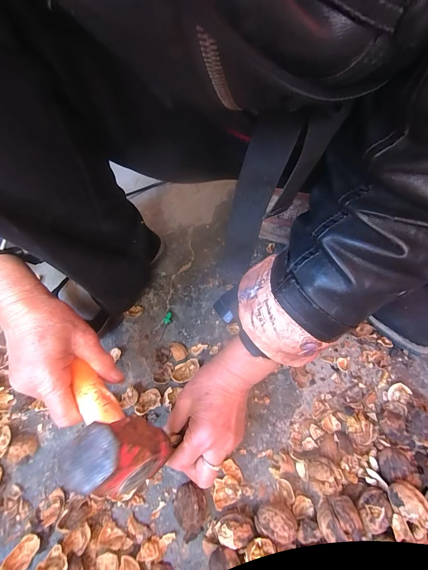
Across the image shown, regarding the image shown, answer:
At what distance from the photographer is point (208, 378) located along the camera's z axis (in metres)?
0.269

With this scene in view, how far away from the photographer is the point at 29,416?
12.40 inches

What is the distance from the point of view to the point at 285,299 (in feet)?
0.721

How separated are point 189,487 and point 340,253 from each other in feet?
0.811

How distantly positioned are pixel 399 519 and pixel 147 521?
0.723ft

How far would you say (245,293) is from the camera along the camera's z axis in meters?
0.251

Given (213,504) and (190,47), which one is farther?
(213,504)

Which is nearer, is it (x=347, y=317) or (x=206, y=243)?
(x=347, y=317)

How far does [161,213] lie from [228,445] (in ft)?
1.213

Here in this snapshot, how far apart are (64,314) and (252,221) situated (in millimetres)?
188

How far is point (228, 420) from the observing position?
0.828 ft

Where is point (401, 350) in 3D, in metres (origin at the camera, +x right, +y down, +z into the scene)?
(0.226, 0.079, 0.338)

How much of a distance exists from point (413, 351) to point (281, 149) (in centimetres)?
28.3

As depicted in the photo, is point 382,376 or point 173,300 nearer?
point 382,376

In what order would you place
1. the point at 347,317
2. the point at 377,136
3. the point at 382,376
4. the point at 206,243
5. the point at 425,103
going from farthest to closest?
the point at 206,243, the point at 382,376, the point at 347,317, the point at 377,136, the point at 425,103

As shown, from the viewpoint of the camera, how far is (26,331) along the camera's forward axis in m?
0.229

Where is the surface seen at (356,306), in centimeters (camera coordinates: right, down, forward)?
(10.4, 1.6, 20.4)

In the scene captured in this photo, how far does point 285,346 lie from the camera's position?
22.9 centimetres

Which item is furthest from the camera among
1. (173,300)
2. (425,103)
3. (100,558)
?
(173,300)

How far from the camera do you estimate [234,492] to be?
269 millimetres

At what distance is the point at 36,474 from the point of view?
0.939 feet

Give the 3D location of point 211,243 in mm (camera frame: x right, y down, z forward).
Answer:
(-3, -67, 444)

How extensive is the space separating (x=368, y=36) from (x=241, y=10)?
41 mm
